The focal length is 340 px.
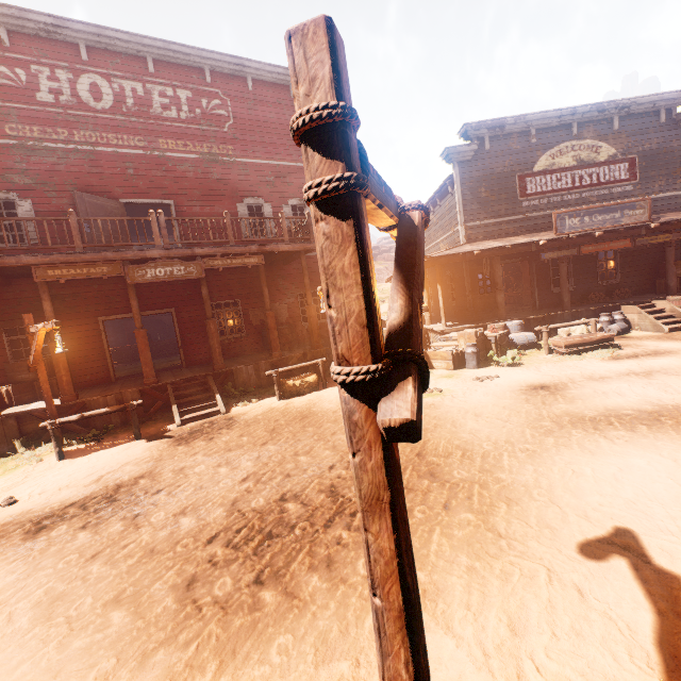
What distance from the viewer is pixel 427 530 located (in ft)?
12.0

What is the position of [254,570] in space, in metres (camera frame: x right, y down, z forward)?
(-0.86, 2.32, 3.43)

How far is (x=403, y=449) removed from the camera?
18.5 ft

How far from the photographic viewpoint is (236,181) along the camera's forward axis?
14070 millimetres

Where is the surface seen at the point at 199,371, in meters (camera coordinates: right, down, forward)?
(-4.70, 1.05, 11.34)

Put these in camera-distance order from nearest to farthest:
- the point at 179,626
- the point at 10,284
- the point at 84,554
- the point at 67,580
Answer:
the point at 179,626, the point at 67,580, the point at 84,554, the point at 10,284

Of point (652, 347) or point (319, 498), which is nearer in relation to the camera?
point (319, 498)

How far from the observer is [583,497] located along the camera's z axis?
3.81m

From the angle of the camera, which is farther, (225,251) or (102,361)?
(102,361)

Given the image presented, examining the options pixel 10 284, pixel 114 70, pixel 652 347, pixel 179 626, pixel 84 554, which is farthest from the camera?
pixel 114 70

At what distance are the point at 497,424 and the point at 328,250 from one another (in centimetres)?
598

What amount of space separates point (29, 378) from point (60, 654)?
10219 mm

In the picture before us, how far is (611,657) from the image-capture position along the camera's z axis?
2201mm

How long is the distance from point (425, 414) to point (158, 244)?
8769 millimetres

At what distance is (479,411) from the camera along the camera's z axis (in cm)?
685

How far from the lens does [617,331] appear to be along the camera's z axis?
11859 millimetres

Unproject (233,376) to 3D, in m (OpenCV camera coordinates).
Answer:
(-3.57, 1.19, 11.37)

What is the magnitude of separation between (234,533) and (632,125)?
65.5 feet

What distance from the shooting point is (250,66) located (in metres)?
14.0

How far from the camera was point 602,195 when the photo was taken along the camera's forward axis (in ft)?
46.9

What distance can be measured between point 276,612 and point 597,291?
1713cm

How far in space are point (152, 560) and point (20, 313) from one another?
36.7ft

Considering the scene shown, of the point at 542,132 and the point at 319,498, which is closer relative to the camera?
the point at 319,498
